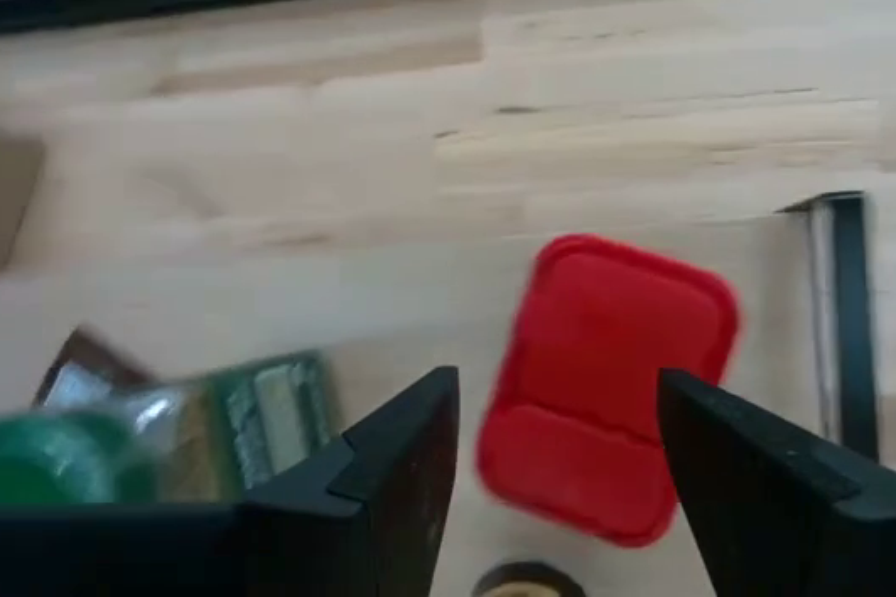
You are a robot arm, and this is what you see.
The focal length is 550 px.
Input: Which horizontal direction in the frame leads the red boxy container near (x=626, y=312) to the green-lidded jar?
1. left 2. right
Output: 1. left
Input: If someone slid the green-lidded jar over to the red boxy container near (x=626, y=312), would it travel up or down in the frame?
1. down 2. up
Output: 2. up
